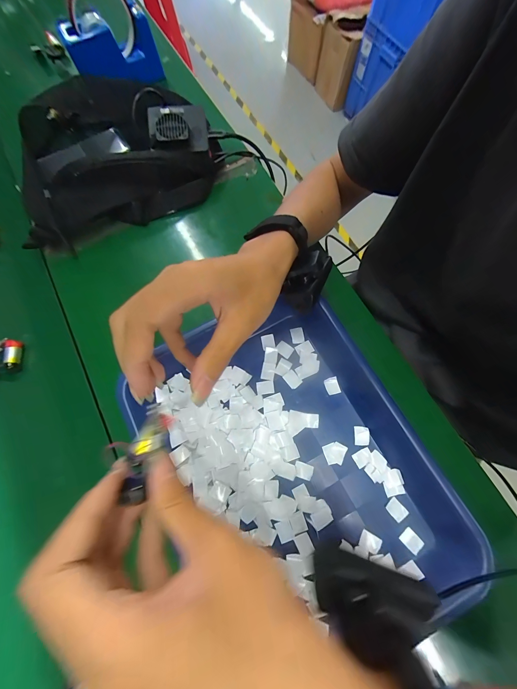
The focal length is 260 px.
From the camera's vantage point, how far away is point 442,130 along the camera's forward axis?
19.5cm

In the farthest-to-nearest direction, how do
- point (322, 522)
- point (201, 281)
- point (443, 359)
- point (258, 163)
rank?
point (258, 163) → point (443, 359) → point (322, 522) → point (201, 281)

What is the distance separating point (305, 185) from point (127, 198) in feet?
0.784

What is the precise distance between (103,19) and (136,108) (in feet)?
0.690

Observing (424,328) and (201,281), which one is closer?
(201,281)

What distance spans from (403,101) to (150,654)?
1.209ft

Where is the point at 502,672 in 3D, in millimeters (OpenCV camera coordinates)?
(236, 317, 251)

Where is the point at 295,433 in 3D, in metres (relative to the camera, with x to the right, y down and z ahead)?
(0.041, 0.098, 0.285)

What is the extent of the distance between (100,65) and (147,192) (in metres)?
0.324

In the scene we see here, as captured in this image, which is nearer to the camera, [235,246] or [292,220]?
[292,220]

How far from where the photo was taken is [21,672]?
521 mm

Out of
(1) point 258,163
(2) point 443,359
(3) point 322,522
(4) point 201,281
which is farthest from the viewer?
(1) point 258,163

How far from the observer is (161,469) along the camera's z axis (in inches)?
5.86

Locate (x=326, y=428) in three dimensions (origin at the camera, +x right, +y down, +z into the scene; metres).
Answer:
(0.075, 0.094, 0.288)

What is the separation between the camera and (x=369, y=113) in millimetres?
242

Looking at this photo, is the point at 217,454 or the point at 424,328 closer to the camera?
the point at 217,454

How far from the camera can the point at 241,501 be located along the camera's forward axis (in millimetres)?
268

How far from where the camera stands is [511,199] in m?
0.175

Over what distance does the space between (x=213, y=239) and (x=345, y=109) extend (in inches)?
67.84

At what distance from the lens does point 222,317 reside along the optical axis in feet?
0.595

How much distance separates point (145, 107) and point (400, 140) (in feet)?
1.060

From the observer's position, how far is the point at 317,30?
1.493 metres

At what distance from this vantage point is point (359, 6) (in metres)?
1.305
